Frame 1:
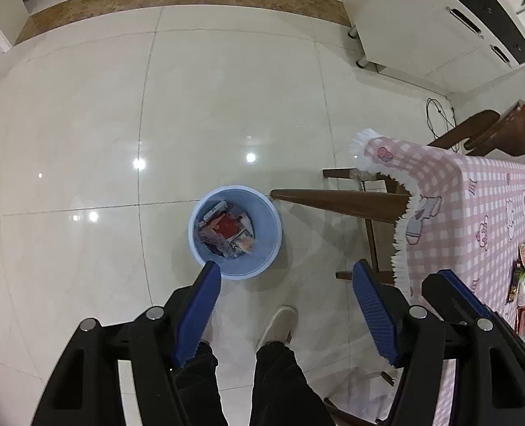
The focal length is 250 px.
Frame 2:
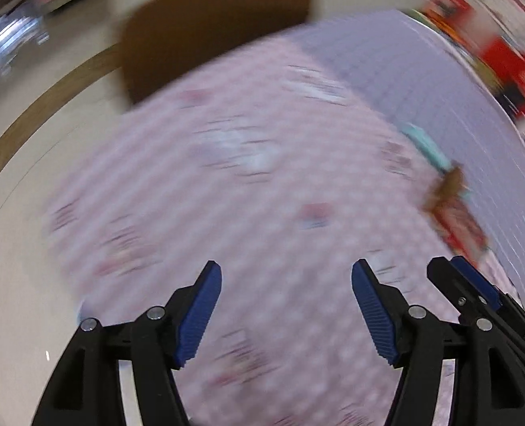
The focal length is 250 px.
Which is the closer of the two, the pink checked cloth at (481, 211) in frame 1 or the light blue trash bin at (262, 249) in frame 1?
The pink checked cloth.
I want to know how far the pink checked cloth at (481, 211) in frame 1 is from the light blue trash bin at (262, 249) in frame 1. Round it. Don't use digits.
Fifty-seven centimetres.
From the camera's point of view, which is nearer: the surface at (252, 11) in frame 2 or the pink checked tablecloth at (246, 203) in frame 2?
The pink checked tablecloth at (246, 203) in frame 2.
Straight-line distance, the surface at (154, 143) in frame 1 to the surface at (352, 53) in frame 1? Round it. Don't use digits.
One hundred seven centimetres.
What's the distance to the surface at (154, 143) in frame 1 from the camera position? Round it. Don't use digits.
Eighty-one centimetres.
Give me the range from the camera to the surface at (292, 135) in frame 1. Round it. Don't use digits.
Ninety-four centimetres.
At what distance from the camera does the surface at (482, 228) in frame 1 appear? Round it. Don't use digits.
Twenty-five centimetres.
